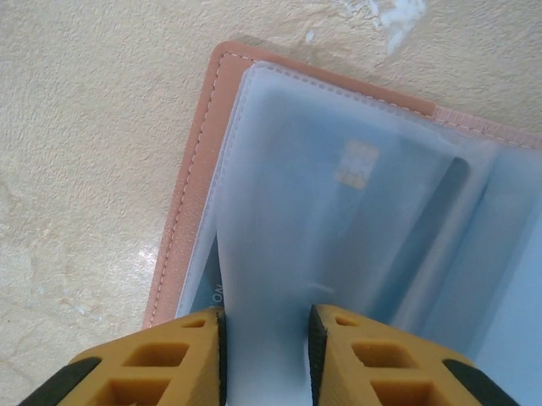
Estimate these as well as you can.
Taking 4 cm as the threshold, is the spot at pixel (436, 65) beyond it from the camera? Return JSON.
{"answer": true}
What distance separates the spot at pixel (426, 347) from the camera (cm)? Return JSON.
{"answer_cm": 6.7}
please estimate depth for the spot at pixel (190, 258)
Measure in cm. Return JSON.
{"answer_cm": 10.4}
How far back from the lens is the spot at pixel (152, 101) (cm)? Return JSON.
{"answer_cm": 9.7}
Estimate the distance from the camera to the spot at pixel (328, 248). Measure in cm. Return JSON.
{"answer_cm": 8.9}
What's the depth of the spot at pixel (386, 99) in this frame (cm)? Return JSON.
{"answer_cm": 8.6}
